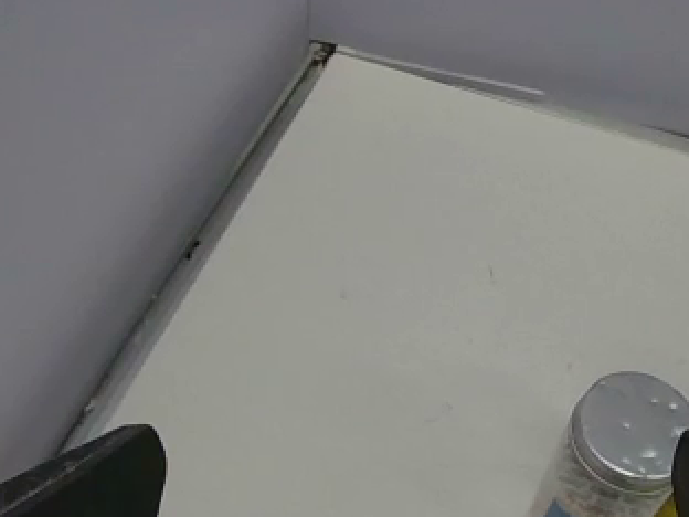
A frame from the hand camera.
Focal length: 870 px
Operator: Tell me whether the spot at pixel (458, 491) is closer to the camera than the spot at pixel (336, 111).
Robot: yes
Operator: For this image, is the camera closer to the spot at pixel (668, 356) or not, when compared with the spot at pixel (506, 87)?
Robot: yes
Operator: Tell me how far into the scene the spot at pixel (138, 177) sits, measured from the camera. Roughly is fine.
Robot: approximately 60 centimetres
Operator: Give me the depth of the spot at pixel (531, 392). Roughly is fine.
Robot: approximately 55 centimetres
